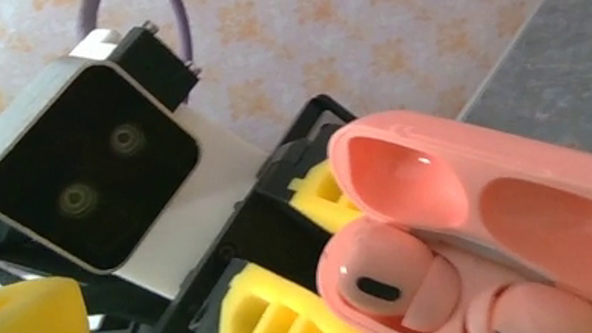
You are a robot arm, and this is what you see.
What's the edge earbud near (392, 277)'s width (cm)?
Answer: I'd estimate 1.4 cm.
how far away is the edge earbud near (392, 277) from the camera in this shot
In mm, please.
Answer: Depth: 99 mm.
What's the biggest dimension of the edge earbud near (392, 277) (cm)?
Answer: Maybe 2.0 cm.
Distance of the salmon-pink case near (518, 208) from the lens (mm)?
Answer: Looks like 94 mm.
